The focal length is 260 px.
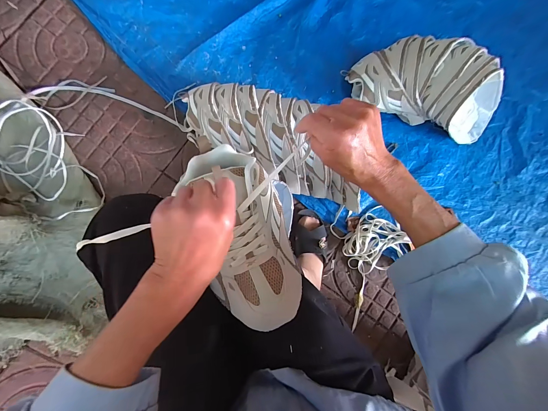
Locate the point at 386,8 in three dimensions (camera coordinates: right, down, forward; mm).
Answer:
(339, -592, 779)

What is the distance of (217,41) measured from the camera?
0.711 meters

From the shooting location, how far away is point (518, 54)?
79.4 cm

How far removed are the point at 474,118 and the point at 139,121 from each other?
0.926m

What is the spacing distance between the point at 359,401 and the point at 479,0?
111.1 centimetres

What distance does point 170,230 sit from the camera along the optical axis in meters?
0.217

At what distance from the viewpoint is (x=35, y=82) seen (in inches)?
26.28

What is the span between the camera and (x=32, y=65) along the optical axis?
667 millimetres

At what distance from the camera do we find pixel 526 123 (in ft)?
2.521

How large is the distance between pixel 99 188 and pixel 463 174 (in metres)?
0.995

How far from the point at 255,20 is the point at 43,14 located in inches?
21.81

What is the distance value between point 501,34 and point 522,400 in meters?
1.043

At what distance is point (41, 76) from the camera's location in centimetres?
67.1

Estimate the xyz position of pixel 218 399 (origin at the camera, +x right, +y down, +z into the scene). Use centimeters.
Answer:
(-7.0, 24.3, 32.5)

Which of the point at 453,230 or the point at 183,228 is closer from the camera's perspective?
the point at 183,228

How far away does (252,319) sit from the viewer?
32.0cm

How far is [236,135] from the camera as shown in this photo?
23.10 inches

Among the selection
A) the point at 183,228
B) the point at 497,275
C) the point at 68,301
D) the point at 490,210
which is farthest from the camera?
the point at 490,210

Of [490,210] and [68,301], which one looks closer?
[68,301]

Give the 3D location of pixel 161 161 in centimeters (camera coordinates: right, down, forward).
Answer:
(-29.7, -11.6, 68.3)

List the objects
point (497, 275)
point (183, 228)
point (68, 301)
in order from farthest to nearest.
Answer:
point (68, 301) > point (497, 275) > point (183, 228)

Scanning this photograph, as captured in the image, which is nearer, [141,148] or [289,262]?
[289,262]

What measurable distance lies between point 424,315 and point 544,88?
3.069ft
